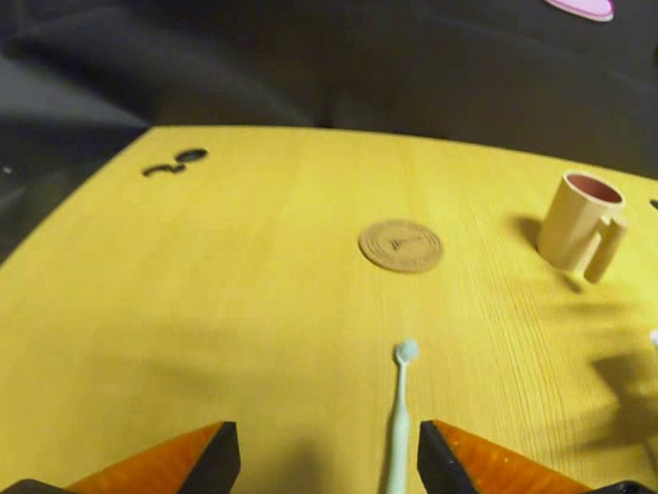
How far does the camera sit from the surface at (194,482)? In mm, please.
Looks like 88 mm.
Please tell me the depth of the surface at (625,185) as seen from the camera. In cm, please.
About 55.7 cm from the camera.
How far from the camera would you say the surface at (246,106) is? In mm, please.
Its depth is about 582 mm.
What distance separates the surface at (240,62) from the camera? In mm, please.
Close to 517 mm.
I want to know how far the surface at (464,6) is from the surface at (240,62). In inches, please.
Close to 13.7 in.
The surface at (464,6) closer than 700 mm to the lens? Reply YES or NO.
YES
